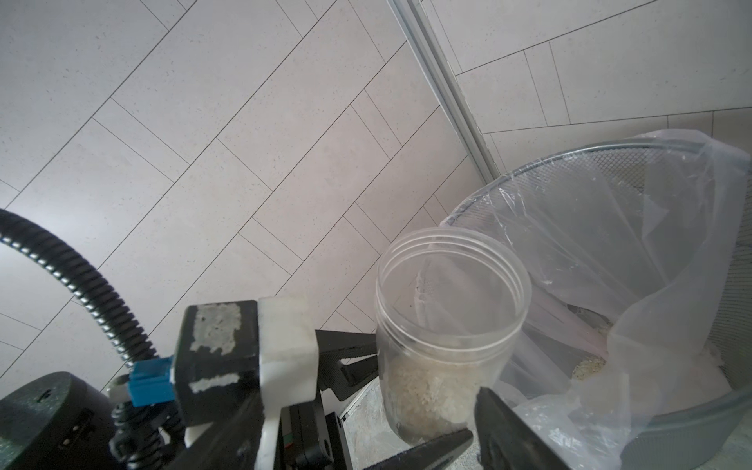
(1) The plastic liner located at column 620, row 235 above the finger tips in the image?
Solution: Yes.
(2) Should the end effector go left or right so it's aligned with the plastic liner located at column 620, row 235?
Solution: Right.
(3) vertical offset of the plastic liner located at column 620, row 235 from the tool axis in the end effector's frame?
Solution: Down by 0.023 m.
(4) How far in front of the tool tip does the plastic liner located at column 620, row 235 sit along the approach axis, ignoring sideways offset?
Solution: About 0.191 m.
